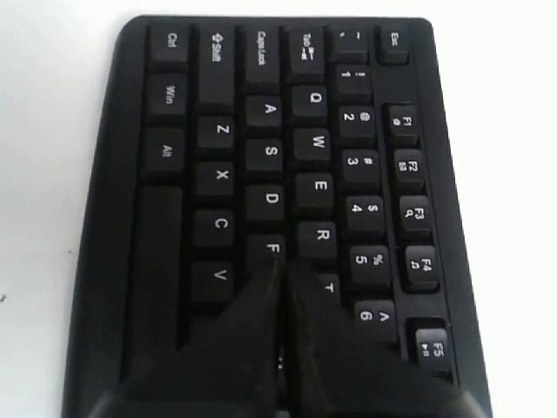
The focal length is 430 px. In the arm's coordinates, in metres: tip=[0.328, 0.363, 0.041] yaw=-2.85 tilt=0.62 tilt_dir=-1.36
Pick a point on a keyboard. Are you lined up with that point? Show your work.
Keyboard: pixel (285, 138)
Spot straight below the gripper: (275, 310)
Error right in the image ≈ 0.003 m
Error up in the image ≈ 0.066 m
Image right, in the arm's axes = (cos(yaw), sin(yaw)) = (cos(-2.85), sin(-2.85)) = (-0.958, -0.287)
Image up, in the arm's axes = (-sin(yaw), cos(yaw)) = (0.287, -0.958)
Move = error right × image right + error up × image up = 0.003 × (-0.958, -0.287) + 0.066 × (0.287, -0.958) = (0.016, -0.064) m
Target = tip + move = (0.328, 0.363) + (0.016, -0.064) = (0.344, 0.299) m
Length of the move = √(0.016² + (-0.064)²) = 0.066 m
Lined up (within 0.02 m)? 0.066 ≥ 0.02, so no
